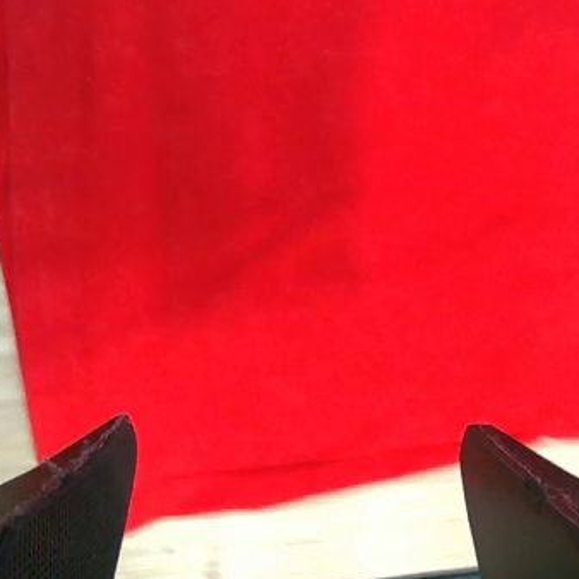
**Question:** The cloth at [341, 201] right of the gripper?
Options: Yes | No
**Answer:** Yes

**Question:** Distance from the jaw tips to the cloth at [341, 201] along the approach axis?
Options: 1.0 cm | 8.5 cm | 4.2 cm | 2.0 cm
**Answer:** 8.5 cm

